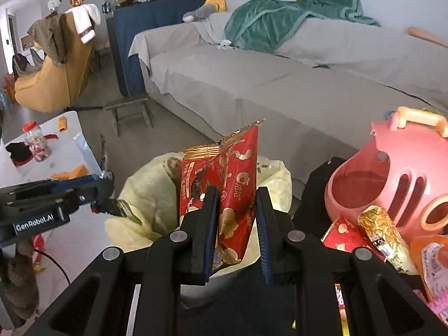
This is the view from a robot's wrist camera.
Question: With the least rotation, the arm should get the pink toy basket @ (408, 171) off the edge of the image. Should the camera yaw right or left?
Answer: left

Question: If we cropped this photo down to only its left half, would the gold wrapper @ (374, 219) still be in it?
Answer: no

